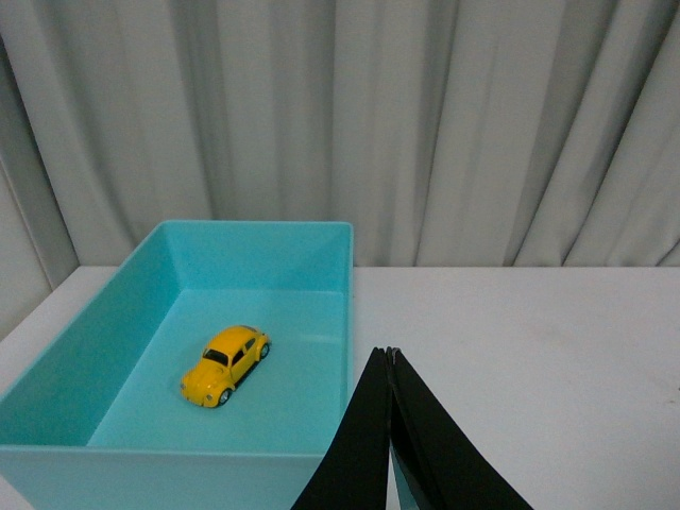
Determine whether the toy is down or up from the teal box seen at (100, 430) in the image.
Up.
Is the 3cm finger gap too small to fit the toy? Answer yes or no.
Yes.
Which direction, right or left, gets the toy over to the teal box seen at (100, 430)?
Left.
